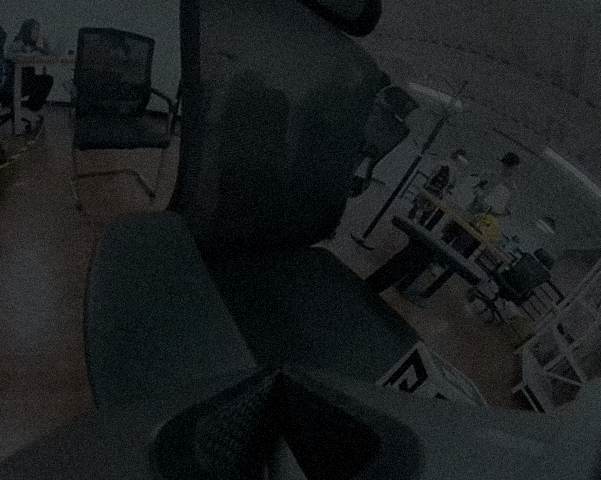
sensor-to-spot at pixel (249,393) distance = 7 cm
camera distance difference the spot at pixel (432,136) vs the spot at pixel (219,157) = 127 cm
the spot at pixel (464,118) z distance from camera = 376 cm
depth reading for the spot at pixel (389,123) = 137 cm
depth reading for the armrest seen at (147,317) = 9 cm
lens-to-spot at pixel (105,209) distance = 99 cm
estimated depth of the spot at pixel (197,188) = 33 cm
